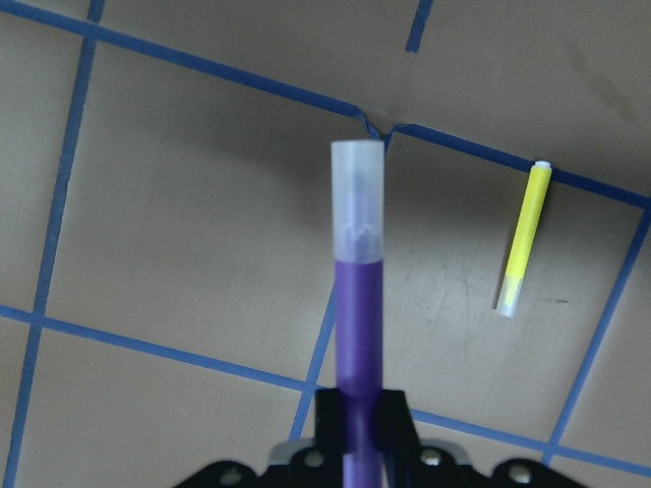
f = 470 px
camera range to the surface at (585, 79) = 15 in
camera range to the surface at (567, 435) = 17 in
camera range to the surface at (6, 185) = 15 in
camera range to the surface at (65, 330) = 16 in
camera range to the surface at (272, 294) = 16 in
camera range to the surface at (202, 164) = 15 in
